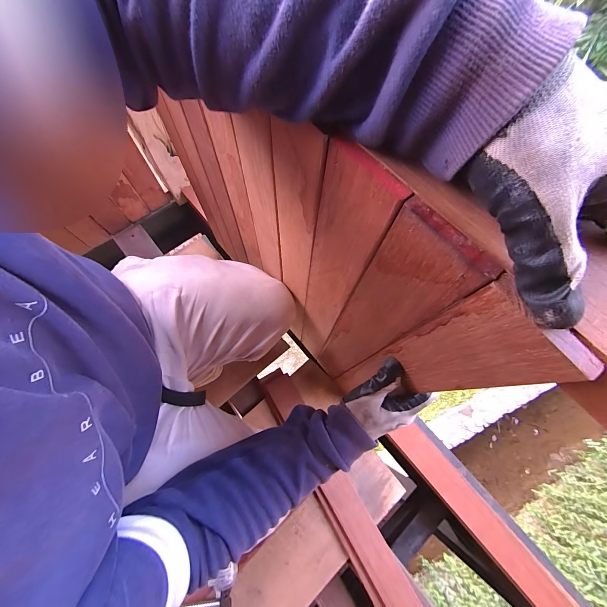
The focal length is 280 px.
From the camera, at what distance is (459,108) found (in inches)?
5.09

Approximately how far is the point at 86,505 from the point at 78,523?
0.012 metres

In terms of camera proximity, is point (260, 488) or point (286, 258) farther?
point (286, 258)

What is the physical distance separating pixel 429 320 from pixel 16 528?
295 millimetres

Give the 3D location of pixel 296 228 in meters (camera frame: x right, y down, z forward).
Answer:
(-0.008, -0.086, 0.320)

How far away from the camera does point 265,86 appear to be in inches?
6.42

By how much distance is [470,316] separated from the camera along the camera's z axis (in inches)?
7.12

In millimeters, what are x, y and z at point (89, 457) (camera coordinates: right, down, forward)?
(-165, 119, 215)

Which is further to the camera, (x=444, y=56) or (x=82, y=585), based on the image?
(x=82, y=585)

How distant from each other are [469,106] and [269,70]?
4.13 inches

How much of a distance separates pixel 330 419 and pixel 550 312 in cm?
27.9

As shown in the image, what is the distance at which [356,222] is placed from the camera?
220 millimetres

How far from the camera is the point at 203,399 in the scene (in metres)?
0.473

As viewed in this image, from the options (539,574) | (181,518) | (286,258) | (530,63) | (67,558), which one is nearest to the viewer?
(530,63)

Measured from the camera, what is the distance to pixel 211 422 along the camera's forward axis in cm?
45.2

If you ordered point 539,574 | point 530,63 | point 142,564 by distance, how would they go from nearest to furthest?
1. point 530,63
2. point 142,564
3. point 539,574

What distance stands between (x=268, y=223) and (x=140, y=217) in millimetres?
706

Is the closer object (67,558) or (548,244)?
(548,244)

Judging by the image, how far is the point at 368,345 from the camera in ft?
1.201

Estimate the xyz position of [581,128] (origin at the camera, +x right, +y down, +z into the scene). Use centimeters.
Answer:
(11.5, -7.2, 11.6)

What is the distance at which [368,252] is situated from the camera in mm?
231

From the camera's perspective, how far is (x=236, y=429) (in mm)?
456

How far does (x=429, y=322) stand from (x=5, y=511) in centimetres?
29.4
